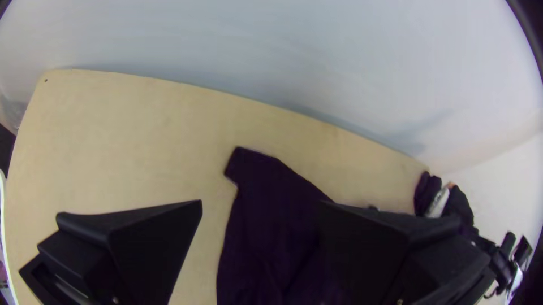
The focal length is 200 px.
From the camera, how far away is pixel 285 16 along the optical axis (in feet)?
0.629

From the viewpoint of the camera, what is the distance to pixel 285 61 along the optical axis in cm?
26.6

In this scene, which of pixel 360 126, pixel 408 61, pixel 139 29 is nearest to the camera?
pixel 139 29

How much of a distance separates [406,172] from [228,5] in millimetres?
598

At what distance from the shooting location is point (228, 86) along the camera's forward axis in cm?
31.6

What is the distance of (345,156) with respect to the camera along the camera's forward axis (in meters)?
0.362

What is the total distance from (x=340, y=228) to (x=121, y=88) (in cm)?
32.0

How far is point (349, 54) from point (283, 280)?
348mm

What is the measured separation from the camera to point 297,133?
12.94 inches

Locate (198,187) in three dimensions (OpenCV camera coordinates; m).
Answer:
(-0.077, 0.040, 0.242)

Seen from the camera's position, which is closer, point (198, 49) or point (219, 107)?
point (198, 49)

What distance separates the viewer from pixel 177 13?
0.582 ft

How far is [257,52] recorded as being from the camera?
25.0 cm

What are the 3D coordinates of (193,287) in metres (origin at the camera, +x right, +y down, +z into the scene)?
(-0.082, 0.167, 0.197)

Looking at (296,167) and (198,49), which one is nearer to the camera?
(198,49)

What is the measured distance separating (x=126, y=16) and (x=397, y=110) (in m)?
0.549

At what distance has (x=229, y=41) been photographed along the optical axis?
0.230m

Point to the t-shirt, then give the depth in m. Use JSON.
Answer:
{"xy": [268, 236], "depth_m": 0.253}
